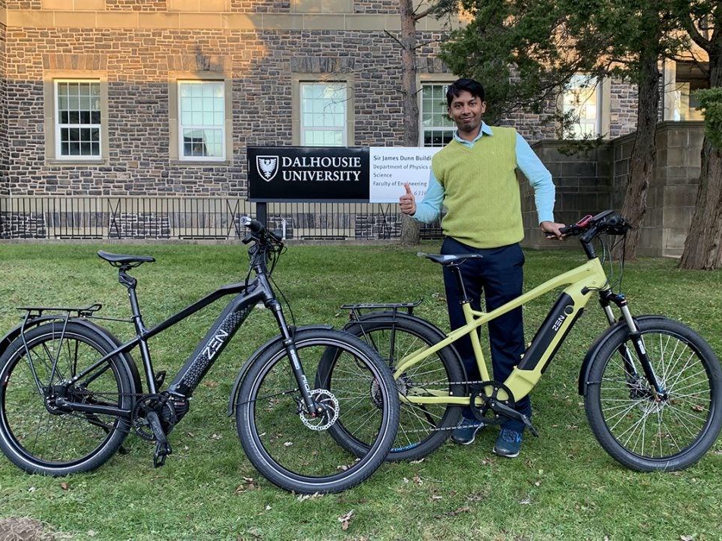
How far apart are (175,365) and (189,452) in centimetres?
132

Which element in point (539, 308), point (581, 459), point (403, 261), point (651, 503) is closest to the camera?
point (651, 503)

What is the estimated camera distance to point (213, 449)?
333cm

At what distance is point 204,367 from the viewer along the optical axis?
2.89 metres

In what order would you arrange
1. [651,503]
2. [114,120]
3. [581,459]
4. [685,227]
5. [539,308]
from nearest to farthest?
[651,503] → [581,459] → [539,308] → [685,227] → [114,120]

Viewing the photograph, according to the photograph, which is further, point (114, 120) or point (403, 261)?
point (114, 120)

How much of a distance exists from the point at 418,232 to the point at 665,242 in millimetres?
5404

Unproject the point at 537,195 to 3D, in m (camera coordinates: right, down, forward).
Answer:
(0.94, -0.40, 3.15)

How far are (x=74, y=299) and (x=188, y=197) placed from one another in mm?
12126

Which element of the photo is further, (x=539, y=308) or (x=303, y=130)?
(x=303, y=130)

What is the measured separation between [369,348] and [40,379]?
66.7 inches

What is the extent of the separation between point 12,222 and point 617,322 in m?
18.8

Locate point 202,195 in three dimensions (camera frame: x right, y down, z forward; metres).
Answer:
(-4.77, -2.27, 17.77)

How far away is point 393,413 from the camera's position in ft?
9.00

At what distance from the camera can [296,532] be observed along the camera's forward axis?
2484 millimetres

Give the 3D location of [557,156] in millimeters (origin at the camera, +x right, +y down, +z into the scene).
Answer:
(4821, -2807, 14492)

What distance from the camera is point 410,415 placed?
3438 mm

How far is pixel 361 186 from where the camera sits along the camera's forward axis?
758cm

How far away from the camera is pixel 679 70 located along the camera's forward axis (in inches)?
722

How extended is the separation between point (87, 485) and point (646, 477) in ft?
8.93

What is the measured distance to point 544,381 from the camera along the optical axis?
14.0ft

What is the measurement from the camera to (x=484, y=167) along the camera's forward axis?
10.0 ft
